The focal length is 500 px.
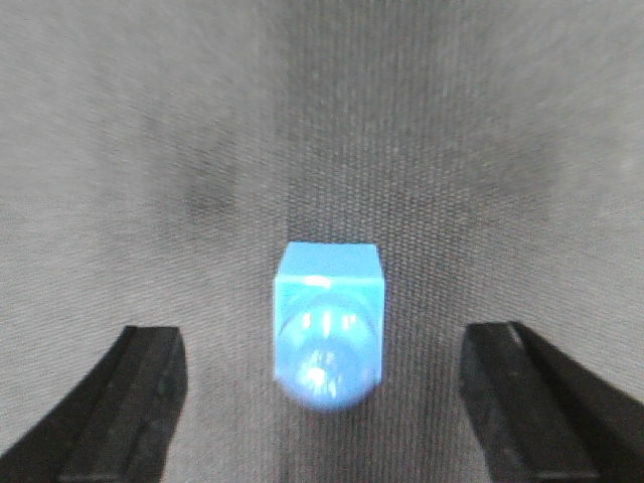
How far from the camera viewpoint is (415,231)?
16.3 centimetres

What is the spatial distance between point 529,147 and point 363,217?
0.181 ft

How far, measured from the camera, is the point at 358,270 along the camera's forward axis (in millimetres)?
137

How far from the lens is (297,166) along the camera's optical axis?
0.16 m

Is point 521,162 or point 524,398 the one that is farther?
point 521,162

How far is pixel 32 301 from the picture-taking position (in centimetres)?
17.5

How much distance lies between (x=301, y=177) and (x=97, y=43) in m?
0.08

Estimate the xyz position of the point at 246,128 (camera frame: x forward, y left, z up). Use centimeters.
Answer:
(16.0, 2.4, 3.1)

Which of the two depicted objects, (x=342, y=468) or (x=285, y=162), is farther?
(x=342, y=468)

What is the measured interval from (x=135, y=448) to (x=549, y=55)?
0.473 ft

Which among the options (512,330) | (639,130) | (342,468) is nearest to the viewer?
(512,330)

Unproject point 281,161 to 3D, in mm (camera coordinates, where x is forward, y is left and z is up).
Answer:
(161, 13, 21)

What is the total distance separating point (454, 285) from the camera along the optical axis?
165mm

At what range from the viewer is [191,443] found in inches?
7.04

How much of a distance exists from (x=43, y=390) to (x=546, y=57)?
0.654 ft

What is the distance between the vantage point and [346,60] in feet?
0.50

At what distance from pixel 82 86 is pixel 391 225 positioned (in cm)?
11.0

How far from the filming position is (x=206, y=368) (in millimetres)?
173

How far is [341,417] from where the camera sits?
0.17 meters

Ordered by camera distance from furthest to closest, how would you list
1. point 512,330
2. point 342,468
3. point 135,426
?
point 342,468, point 512,330, point 135,426

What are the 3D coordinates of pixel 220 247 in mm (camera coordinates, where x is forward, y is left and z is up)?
(168, 34, -7)

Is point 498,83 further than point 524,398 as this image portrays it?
Yes

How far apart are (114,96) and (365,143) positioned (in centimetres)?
8.3
